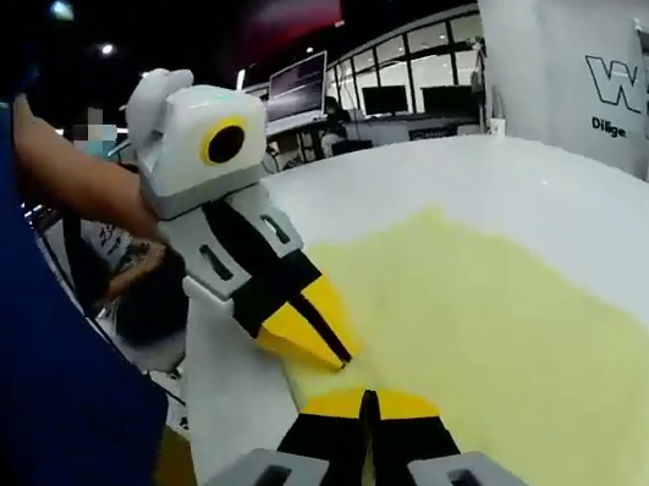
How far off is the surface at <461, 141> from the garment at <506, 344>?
about 0.845m

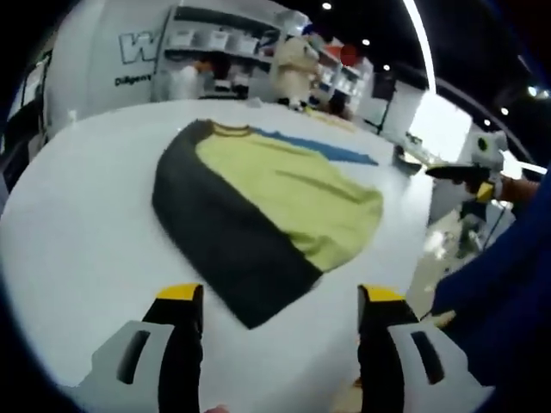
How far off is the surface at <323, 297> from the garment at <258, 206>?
about 0.130m

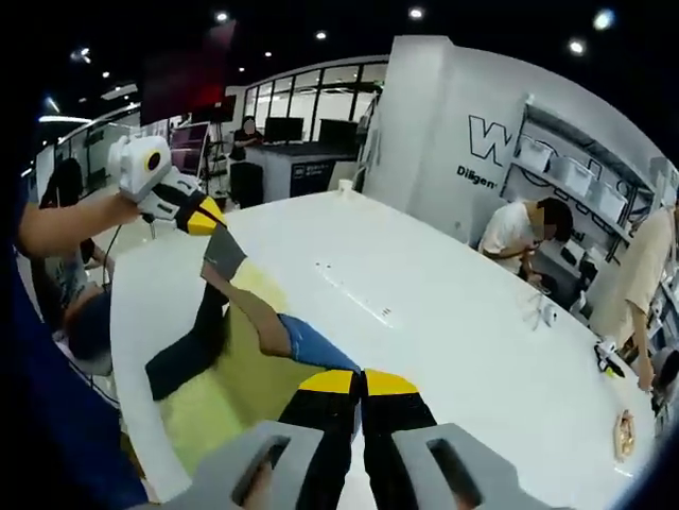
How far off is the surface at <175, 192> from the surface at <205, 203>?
about 0.047m

